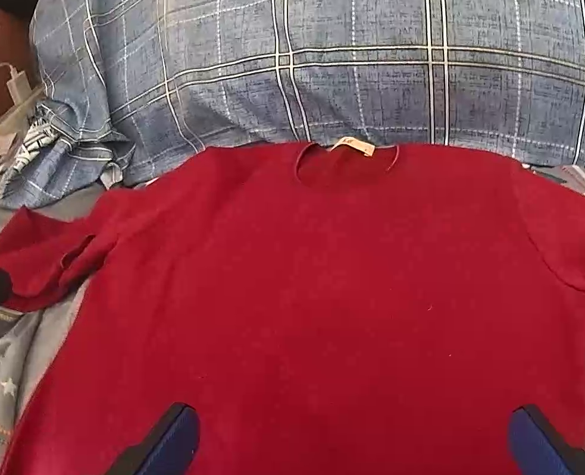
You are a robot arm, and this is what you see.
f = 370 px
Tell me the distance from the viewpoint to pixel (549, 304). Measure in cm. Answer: about 15.8 centimeters
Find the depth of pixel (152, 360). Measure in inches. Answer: about 8.1 inches
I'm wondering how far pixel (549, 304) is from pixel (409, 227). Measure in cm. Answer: about 10.4 centimeters
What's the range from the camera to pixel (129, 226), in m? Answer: about 0.315 meters
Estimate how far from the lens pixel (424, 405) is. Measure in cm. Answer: about 14.4 centimeters
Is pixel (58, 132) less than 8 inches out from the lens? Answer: no
